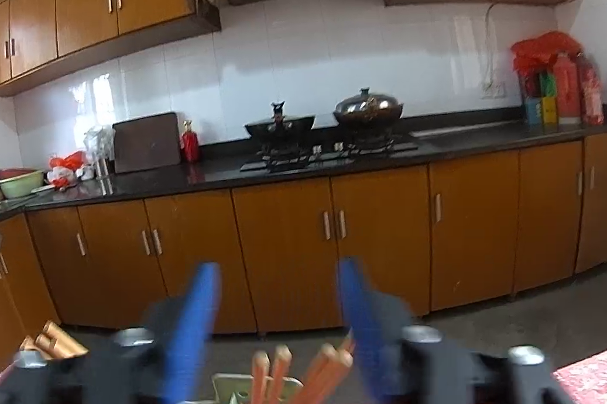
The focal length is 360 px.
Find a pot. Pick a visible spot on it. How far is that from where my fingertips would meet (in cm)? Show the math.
Where the fingertips would meet: at (281, 276), depth ≈ 12.9 cm
Pot: at (367, 109), depth ≈ 146.0 cm
Forward = object depth - fingertip depth = 146.0 - 12.9 = 133.1 cm
Right of the fingertips ≈ 37.2 cm
Down from the fingertips ≈ -31.8 cm
Straight-line distance = √(forward² + right² + down²) = √(133.1² + 37.2² + (-31.8)²) = 141.8 cm
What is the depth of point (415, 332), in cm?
8.1
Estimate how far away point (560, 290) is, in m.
1.31
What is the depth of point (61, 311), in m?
1.66
